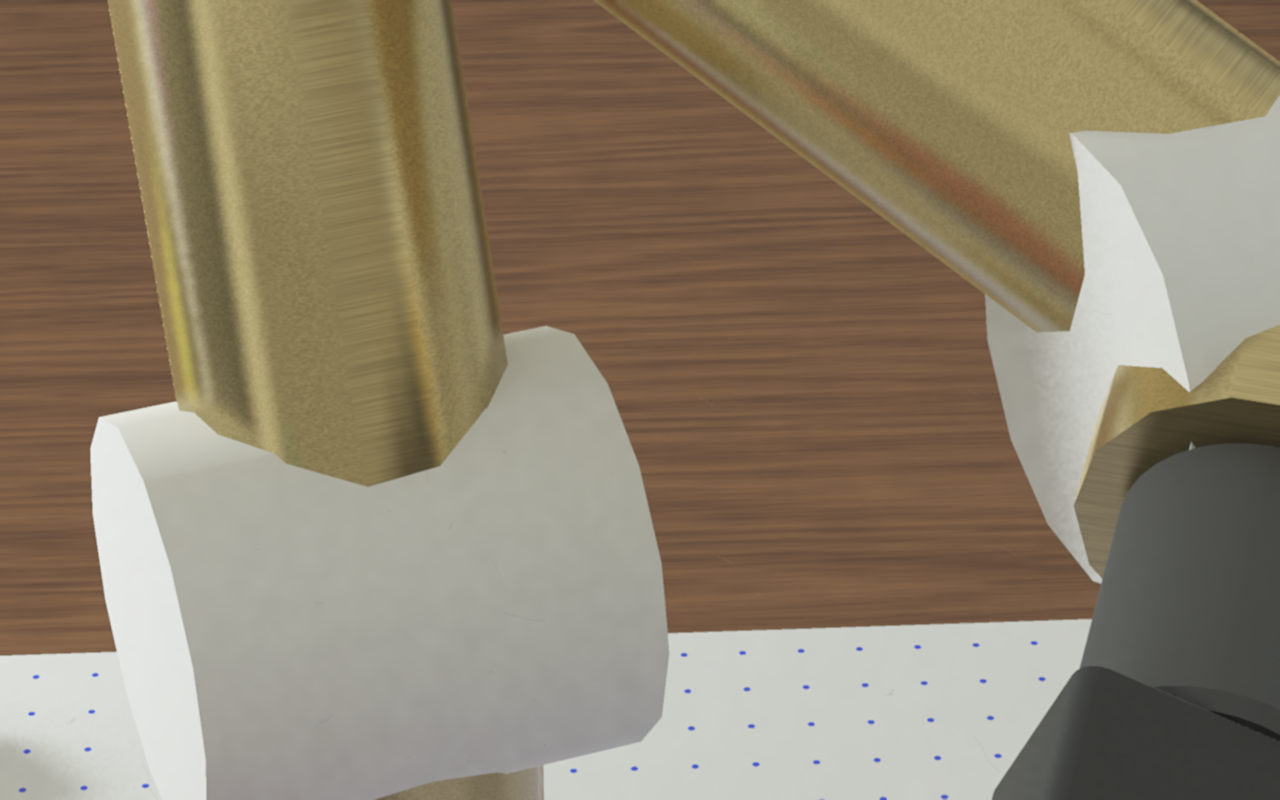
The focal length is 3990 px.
the spot at (213,311) depth (inches) ... 36.1
the spot at (971,247) depth (inches) ... 34.4
the spot at (150,727) depth (inches) ... 38.2
the spot at (1232,686) depth (inches) ... 30.3
the spot at (848,694) depth (inches) ... 47.1
the spot at (476,253) depth (inches) ... 36.8
the spot at (692,577) depth value (inches) ... 97.8
